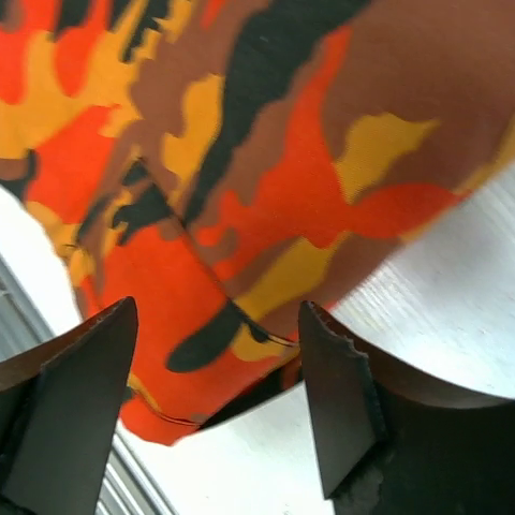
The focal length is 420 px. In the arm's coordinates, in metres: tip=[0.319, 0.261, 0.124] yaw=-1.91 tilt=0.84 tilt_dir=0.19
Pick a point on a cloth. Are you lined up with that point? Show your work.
Cloth: at (220, 160)
Going straight down, the gripper lands at: (262, 288)
Gap right in the image ≈ -0.030 m
Gap up in the image ≈ 0.054 m
Image right, in the arm's axes = (cos(yaw), sin(yaw)) = (cos(-1.91), sin(-1.91)) = (-0.333, -0.943)
Image up, in the arm's axes = (-sin(yaw), cos(yaw)) = (0.943, -0.333)
Move = gap right × image right + gap up × image up = -0.030 × (-0.333, -0.943) + 0.054 × (0.943, -0.333) = (0.061, 0.010) m
New position = tip + move = (0.319, 0.261) + (0.061, 0.010) = (0.380, 0.271) m
Distance to move = √(0.061² + 0.010²) = 0.062 m
Lined up (within 0.02 m)? 0.062 ≥ 0.02, so no
